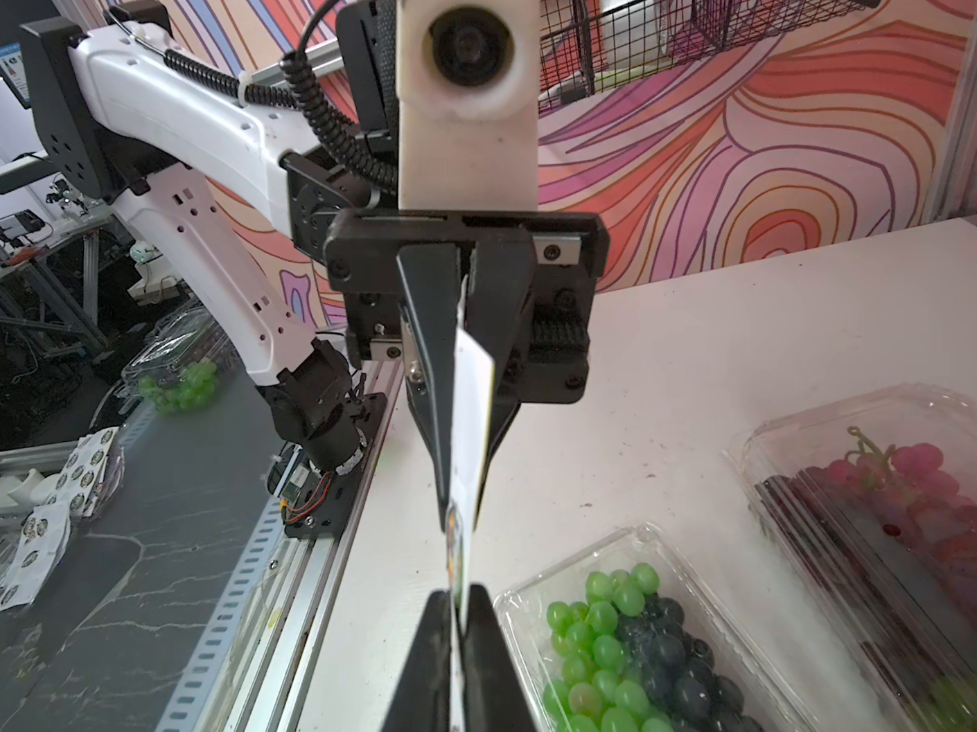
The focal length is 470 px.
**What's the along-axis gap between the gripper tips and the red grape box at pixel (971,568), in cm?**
12.3

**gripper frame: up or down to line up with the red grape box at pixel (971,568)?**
down

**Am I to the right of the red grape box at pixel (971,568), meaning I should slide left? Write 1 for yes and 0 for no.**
0

